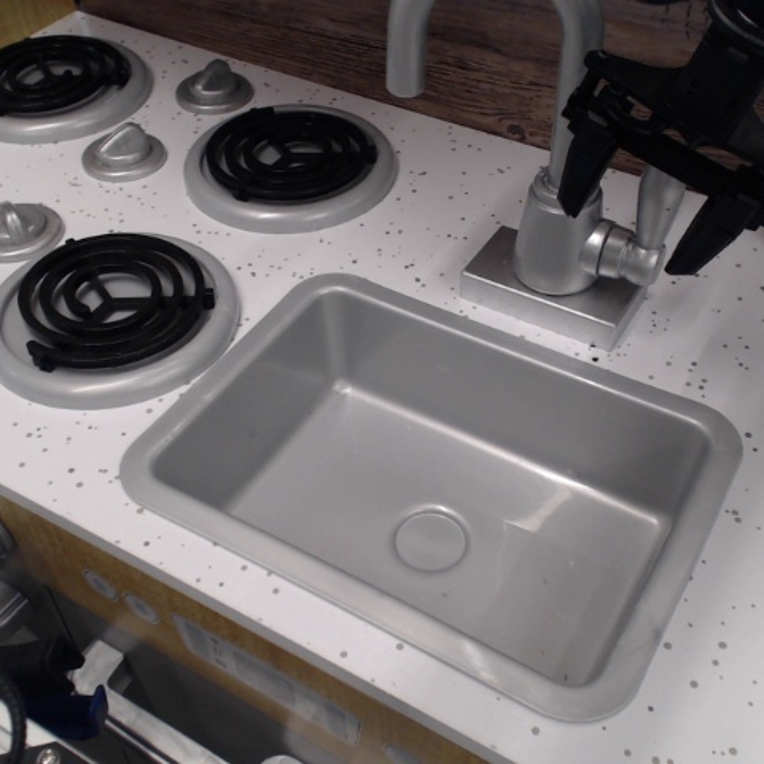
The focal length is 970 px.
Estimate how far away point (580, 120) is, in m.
0.406
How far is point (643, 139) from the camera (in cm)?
39.9
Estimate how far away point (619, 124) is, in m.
0.398
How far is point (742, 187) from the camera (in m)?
0.389
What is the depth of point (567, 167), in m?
0.414
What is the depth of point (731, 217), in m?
0.394
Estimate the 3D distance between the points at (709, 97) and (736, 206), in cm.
4.6
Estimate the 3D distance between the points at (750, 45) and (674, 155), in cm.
6.3
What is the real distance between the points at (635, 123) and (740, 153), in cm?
4.6
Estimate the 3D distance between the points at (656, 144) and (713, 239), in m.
0.047
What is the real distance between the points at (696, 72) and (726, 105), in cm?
1.7
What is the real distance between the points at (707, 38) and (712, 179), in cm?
6.1
